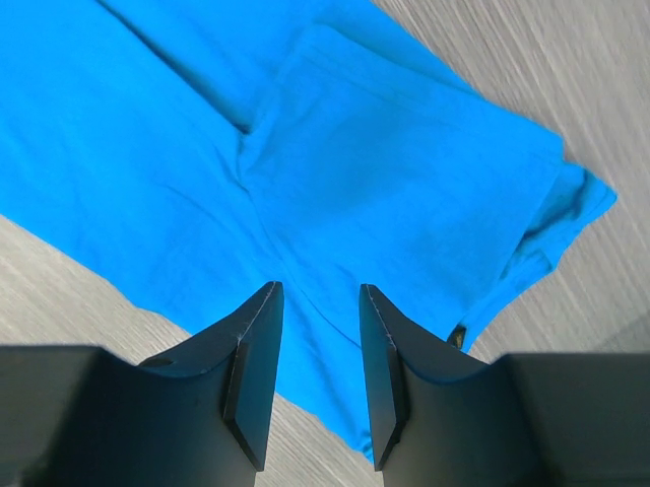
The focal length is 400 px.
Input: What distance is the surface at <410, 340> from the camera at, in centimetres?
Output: About 8.9 cm.
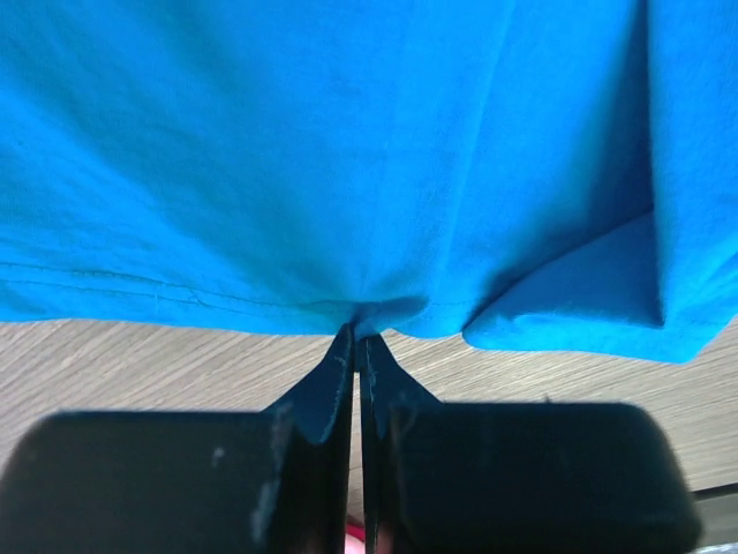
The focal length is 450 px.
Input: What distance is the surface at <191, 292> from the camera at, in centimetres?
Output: About 13.8 cm.
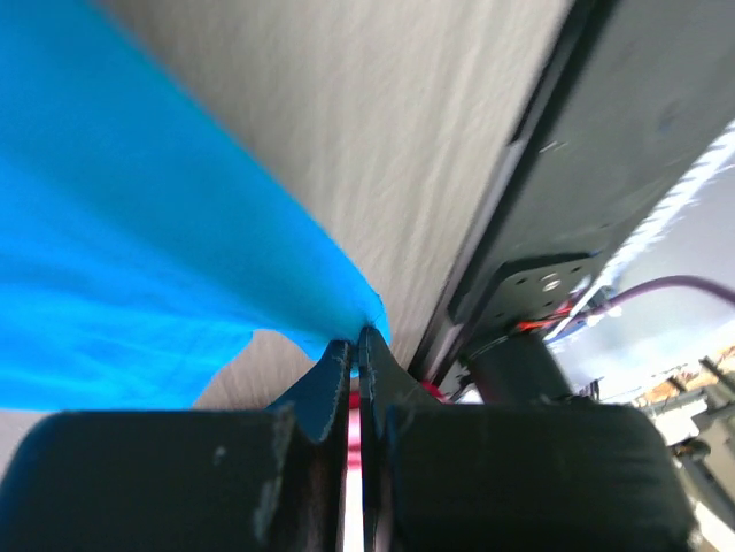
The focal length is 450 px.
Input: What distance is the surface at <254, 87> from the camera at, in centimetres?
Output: About 13.0 cm.
